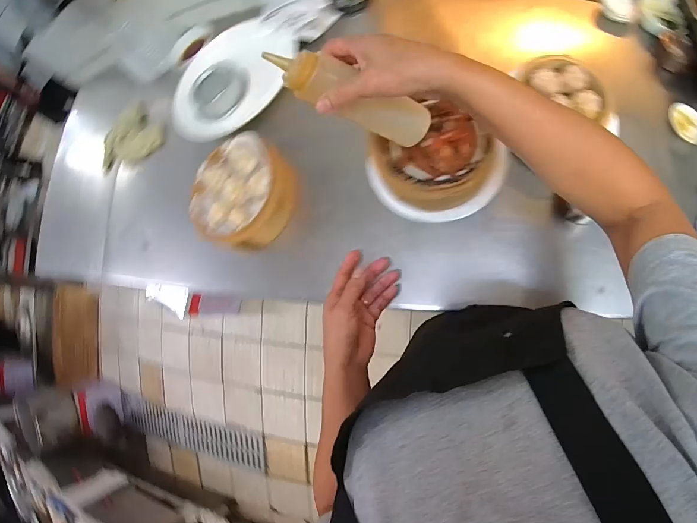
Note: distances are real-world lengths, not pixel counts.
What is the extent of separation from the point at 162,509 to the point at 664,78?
2000 mm

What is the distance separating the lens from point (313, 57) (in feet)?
0.92

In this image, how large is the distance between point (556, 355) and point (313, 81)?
0.28m

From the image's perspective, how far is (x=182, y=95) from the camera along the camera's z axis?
1.960 feet

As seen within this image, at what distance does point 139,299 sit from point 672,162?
2.22 m

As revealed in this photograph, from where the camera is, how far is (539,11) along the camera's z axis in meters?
1.80

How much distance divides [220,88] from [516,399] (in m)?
0.65

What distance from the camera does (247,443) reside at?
1.47 meters

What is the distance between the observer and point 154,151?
0.67 meters

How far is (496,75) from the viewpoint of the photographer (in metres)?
0.24

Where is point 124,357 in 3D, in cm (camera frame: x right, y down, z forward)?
(-133.7, 51.6, 177.7)

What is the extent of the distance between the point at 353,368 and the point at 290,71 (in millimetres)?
317

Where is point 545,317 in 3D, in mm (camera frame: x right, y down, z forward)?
(148, 43, 246)

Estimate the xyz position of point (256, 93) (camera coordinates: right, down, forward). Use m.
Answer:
(-0.180, -0.300, 0.603)

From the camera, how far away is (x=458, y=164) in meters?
0.41

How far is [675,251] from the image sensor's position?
0.576 feet

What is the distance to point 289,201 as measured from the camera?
53.1 cm
